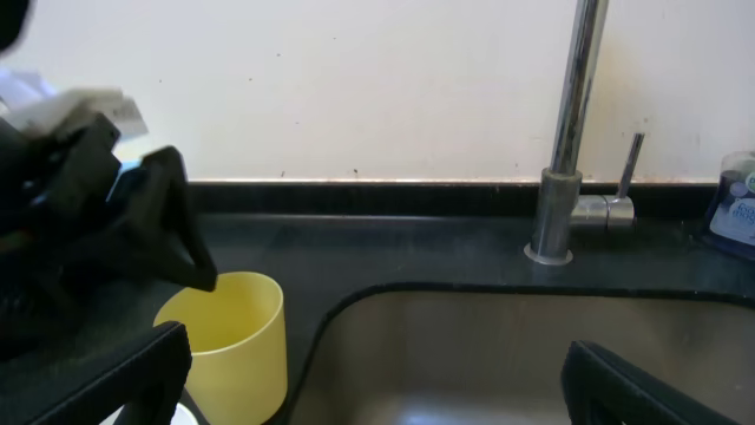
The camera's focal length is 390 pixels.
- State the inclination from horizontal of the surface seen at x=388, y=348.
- 80 deg
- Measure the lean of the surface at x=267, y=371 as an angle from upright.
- 2 deg
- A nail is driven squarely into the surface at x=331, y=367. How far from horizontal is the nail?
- 7 deg
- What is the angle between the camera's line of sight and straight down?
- 62 deg
